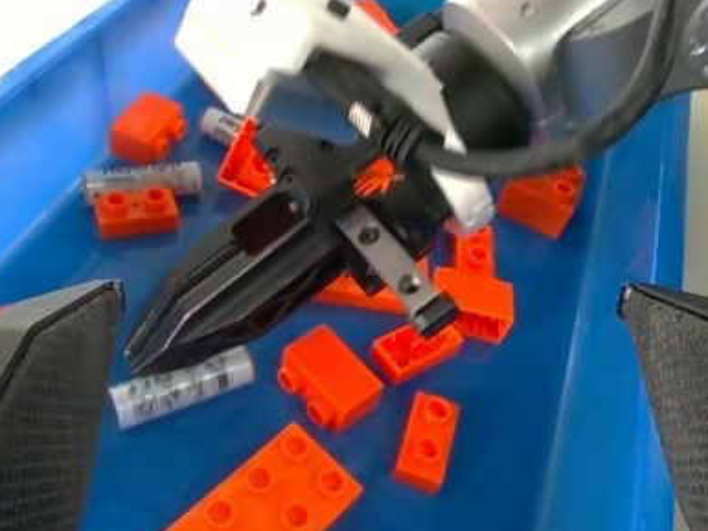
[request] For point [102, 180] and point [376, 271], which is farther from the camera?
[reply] point [102, 180]
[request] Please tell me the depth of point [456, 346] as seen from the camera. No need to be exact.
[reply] ~25cm
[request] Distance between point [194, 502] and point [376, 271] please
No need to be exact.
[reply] ~9cm
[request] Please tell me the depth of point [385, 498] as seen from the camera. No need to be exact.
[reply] ~22cm
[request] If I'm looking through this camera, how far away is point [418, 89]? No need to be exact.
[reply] ~18cm
